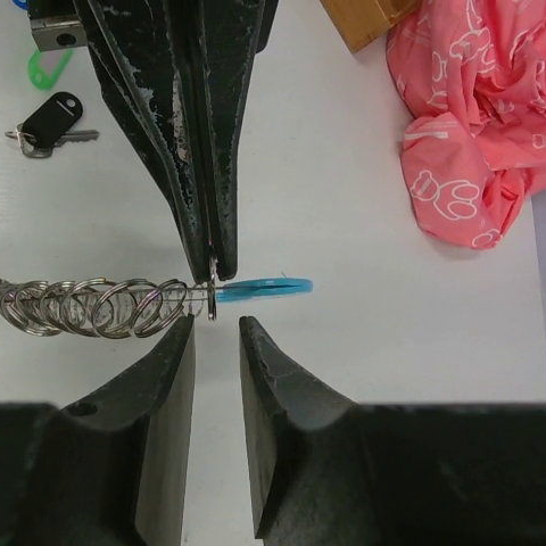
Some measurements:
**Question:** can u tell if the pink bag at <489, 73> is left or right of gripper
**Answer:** Right.

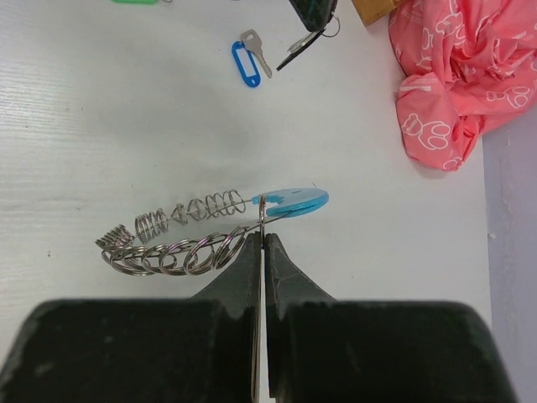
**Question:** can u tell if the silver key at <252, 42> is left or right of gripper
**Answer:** Left.

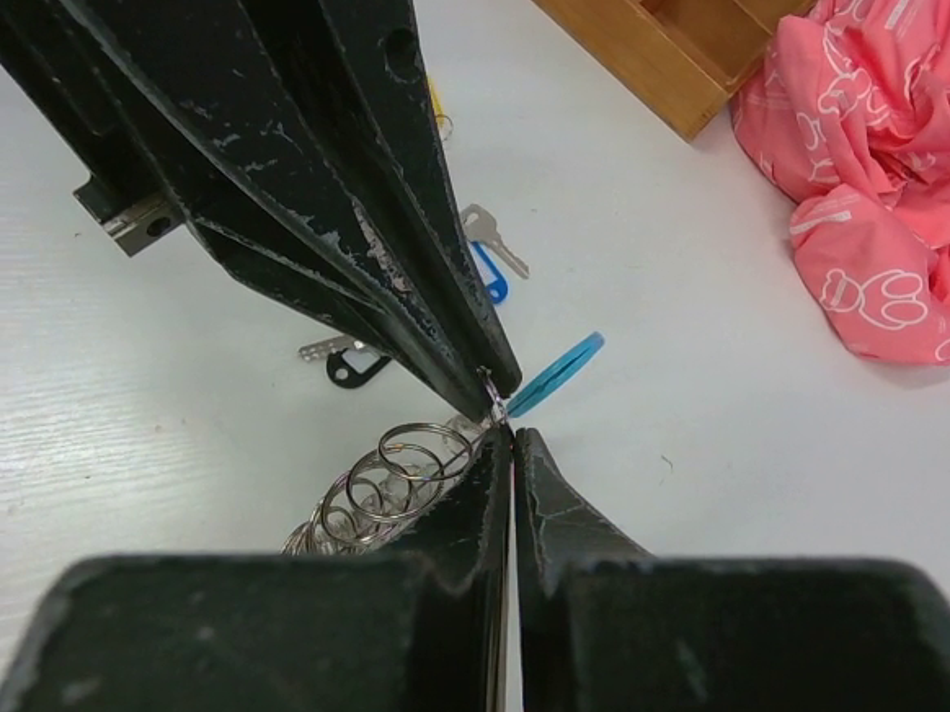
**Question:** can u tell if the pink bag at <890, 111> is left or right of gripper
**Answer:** Right.

